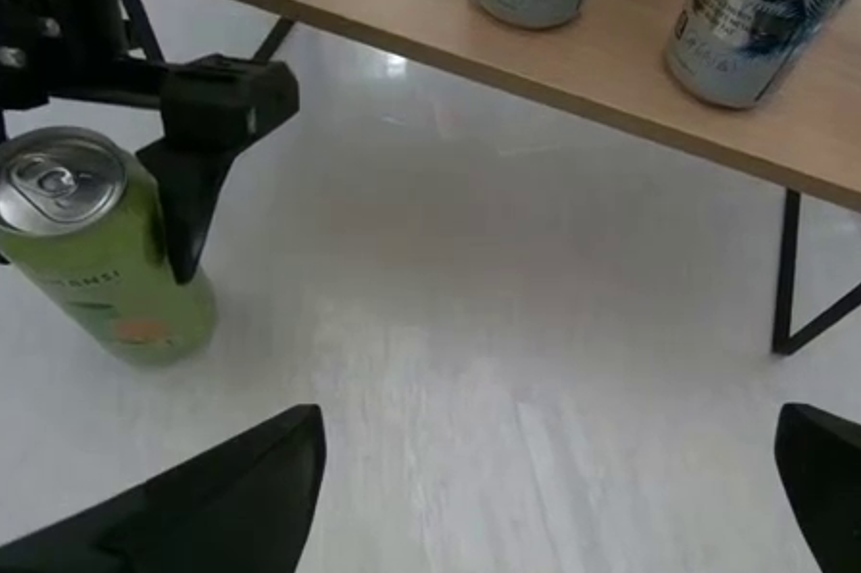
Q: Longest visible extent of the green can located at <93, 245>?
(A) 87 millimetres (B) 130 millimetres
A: B
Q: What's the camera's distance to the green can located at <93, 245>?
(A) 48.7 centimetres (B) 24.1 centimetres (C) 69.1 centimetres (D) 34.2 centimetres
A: B
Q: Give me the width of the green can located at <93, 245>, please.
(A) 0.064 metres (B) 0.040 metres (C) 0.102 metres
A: A
